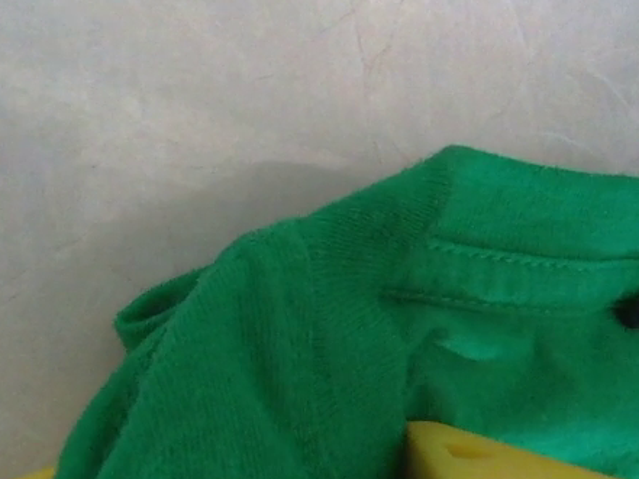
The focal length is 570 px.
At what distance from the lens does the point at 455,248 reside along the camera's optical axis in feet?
0.327

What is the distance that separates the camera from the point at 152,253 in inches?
3.43

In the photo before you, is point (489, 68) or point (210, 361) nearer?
point (210, 361)

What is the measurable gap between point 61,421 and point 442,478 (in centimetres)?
5.4

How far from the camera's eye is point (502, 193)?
10.1 cm

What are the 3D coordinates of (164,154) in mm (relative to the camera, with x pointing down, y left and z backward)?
(-13, 24, -87)

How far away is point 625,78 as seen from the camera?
0.146 meters

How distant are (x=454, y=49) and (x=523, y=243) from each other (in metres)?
0.042

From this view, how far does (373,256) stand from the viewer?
9.0 cm

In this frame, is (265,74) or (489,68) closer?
(265,74)

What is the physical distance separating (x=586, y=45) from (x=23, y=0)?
122mm

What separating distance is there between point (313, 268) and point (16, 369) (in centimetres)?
4.4

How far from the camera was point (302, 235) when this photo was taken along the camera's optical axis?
8.3cm

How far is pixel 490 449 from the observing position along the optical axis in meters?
0.079

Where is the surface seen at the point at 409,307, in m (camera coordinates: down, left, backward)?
(0.011, -0.015, -0.096)

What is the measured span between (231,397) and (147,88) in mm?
48

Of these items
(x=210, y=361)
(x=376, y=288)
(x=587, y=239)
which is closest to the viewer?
(x=210, y=361)

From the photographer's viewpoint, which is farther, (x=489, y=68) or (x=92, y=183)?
(x=489, y=68)

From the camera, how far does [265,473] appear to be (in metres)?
0.061

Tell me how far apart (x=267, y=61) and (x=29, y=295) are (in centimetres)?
5.2

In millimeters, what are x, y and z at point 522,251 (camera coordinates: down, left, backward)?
(2, -37, -106)

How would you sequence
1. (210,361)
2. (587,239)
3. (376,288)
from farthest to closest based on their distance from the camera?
(587,239) > (376,288) > (210,361)

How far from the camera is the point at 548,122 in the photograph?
0.433 feet
